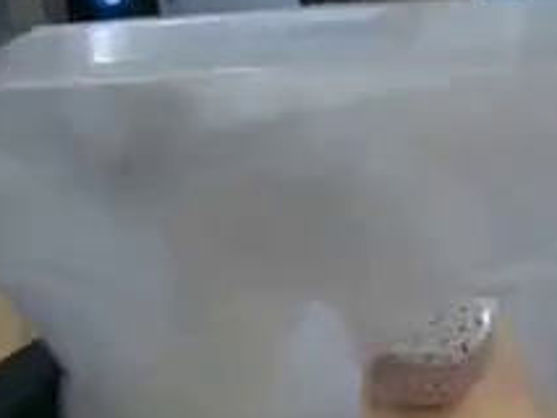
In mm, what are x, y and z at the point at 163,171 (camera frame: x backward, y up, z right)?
(-81, 4, -11)

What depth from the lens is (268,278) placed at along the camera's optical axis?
0.291 feet

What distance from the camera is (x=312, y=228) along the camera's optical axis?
0.281 feet

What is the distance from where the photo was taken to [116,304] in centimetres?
8.9

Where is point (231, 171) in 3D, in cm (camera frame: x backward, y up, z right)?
(-8.1, 0.4, -0.4)

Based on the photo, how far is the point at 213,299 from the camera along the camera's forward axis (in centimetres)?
8.9

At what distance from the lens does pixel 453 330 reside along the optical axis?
34.7 cm

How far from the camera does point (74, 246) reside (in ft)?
0.28

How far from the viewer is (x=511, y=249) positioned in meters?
0.09

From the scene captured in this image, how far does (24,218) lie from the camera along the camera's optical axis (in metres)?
0.08

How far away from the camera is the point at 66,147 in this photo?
0.260ft

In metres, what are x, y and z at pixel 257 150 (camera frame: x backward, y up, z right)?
(-0.080, 0.005, -0.002)
